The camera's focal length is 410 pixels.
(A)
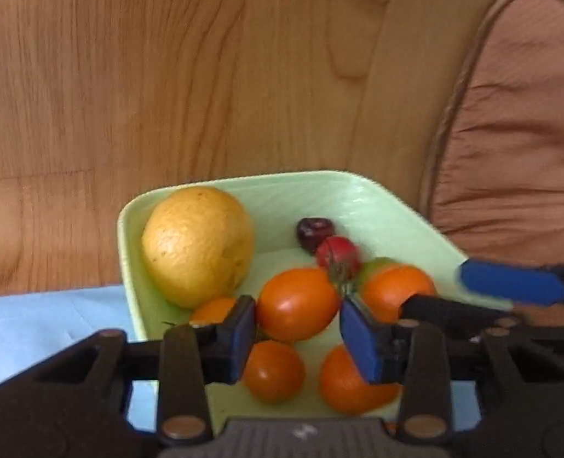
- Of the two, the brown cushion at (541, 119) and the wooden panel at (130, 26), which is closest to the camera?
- The wooden panel.
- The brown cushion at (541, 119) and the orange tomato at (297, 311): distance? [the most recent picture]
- 0.290 meters.
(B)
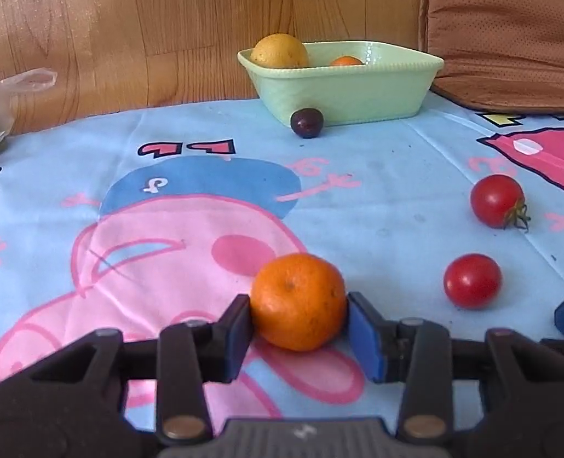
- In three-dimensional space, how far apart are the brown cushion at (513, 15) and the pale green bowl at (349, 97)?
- 0.322 meters.
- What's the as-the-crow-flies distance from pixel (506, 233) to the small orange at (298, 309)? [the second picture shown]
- 0.132 meters.
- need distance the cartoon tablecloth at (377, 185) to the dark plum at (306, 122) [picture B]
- 0.089 meters.
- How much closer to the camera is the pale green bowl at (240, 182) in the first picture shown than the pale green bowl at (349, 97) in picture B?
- 0.058 meters.
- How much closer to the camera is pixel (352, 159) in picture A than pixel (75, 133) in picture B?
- 0.071 meters.
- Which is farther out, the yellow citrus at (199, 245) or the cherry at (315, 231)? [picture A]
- The cherry.
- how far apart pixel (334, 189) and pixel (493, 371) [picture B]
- 0.176 meters.
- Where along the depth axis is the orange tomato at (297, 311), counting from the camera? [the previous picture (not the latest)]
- 0.138 meters.
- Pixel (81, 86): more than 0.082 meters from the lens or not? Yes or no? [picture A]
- Yes.
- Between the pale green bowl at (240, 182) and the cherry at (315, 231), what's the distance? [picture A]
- 0.057 meters.
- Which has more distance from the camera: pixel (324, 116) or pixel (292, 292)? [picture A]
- Pixel (324, 116).
